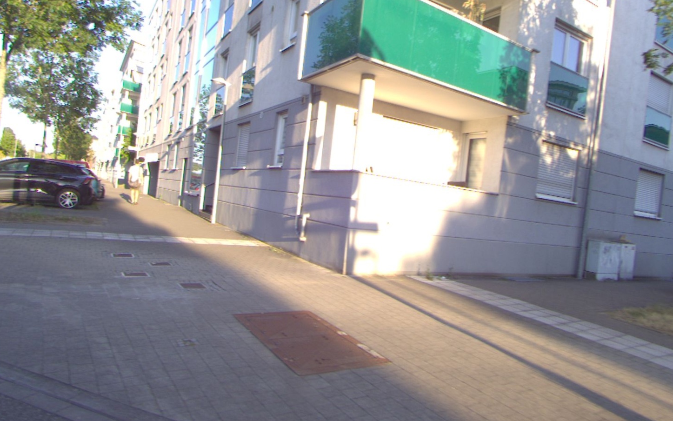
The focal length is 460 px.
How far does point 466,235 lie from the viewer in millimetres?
9629

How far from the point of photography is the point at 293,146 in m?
10.4

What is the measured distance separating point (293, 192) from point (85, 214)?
7.71 metres

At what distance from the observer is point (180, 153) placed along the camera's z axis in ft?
74.1

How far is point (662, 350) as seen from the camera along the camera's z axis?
228 inches

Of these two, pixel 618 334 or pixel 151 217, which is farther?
pixel 151 217

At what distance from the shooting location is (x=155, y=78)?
115 ft

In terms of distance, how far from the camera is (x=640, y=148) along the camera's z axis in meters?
13.4

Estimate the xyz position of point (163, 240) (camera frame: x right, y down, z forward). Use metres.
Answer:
(-3.82, 0.63, 10.15)

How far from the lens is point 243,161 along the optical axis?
14.0 metres

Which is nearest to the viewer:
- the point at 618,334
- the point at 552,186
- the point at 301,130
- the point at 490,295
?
the point at 618,334

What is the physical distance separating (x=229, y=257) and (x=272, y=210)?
2.53 metres

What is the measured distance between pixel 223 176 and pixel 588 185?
10.9 m

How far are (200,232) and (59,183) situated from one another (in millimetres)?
5822

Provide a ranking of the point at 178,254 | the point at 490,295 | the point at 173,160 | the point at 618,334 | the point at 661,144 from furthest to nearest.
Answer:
the point at 173,160 → the point at 661,144 → the point at 178,254 → the point at 490,295 → the point at 618,334

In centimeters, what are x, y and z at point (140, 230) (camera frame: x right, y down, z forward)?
(-486, 47, 1138)

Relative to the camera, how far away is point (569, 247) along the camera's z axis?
11779 millimetres

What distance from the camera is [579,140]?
11674mm

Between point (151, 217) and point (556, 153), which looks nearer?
point (556, 153)

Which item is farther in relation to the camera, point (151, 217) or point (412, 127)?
point (151, 217)

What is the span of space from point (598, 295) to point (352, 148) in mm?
5854

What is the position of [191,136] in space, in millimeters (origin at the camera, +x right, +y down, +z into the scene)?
(-6547, -3209, 20678)

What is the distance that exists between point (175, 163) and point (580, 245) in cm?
1911
